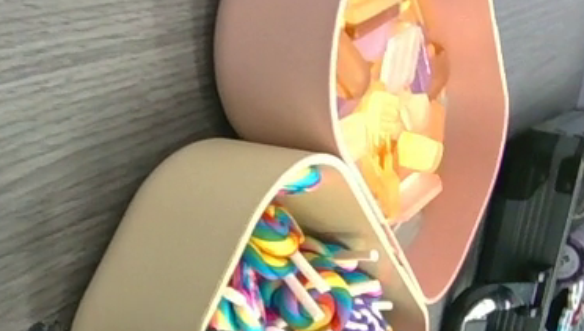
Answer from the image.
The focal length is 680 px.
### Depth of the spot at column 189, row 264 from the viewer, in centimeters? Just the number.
15.8

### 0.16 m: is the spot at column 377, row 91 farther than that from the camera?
yes

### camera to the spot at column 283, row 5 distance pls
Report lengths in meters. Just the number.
0.186

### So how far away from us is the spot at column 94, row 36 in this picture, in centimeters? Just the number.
16.4

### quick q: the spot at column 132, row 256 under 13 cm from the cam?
no

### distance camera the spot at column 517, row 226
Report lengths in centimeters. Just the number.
51.8

